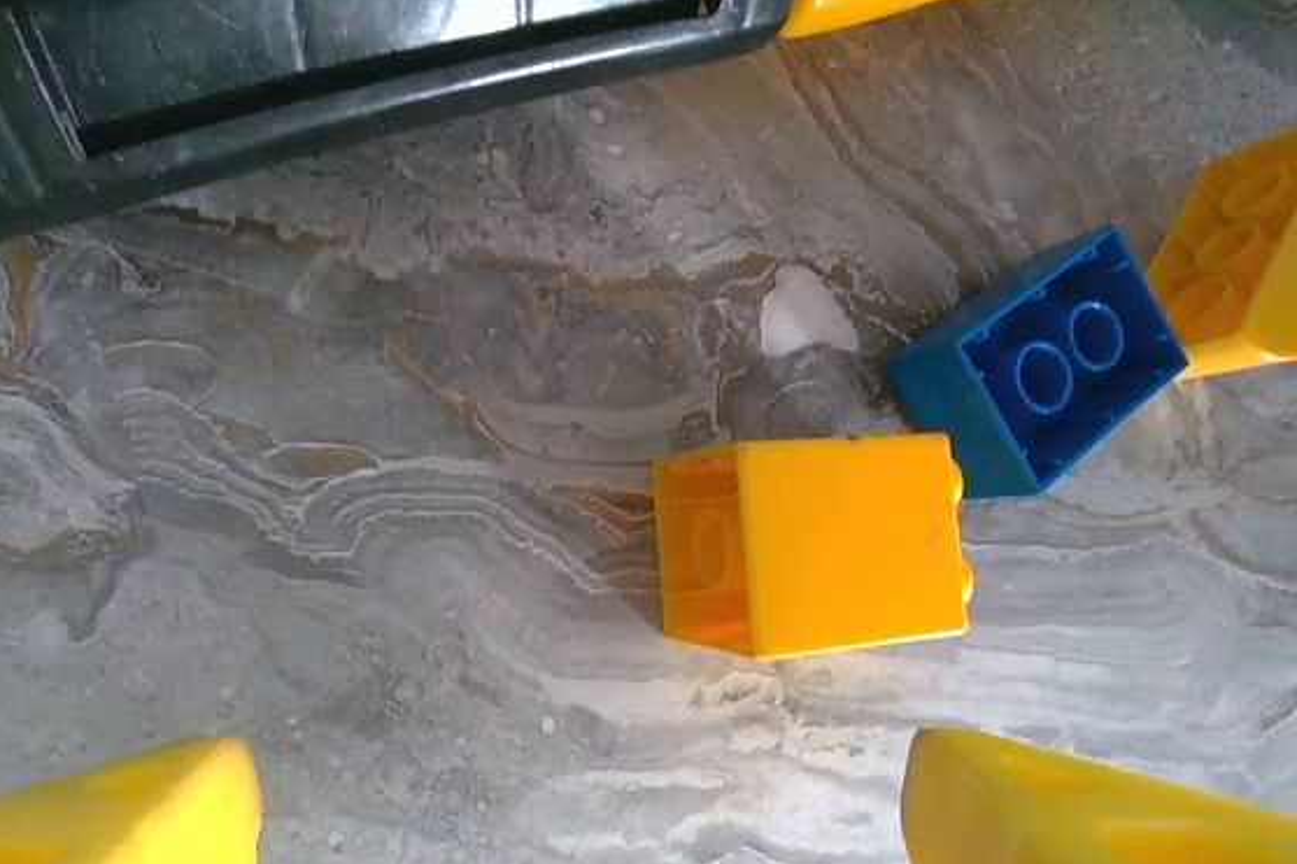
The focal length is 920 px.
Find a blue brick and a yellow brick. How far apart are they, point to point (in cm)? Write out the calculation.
Blue brick: pixel (1039, 357), depth: about 16.8 cm
Yellow brick: pixel (811, 546), depth: about 13.5 cm
Offset across the image: about 6.0 cm
Depth offset = 16.8 - 13.5 = 3.3 cm
Straight-line distance = sqrt(offset across the image^2 + depth offset^2) = sqrt(6.0^2 + 3.3^2) = 6.8 cm
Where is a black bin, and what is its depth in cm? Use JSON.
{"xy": [345, 22], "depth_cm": 11.5}
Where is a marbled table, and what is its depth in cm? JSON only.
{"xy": [273, 578], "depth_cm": 14.1}
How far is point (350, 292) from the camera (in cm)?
15.0
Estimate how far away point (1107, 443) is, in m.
0.20
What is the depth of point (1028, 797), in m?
0.07
